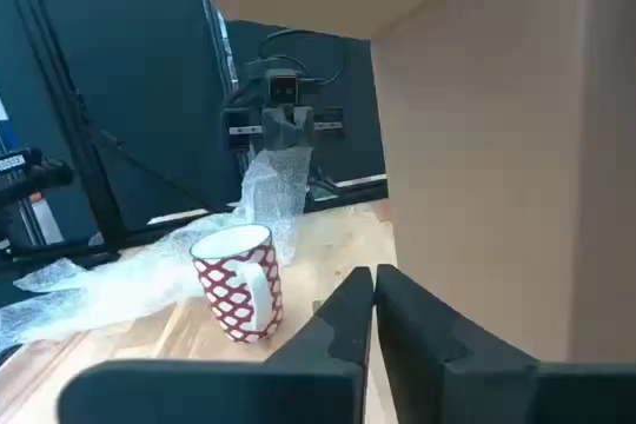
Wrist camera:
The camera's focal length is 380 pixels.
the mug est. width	0.075 m
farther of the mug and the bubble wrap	the bubble wrap
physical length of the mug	0.126 m
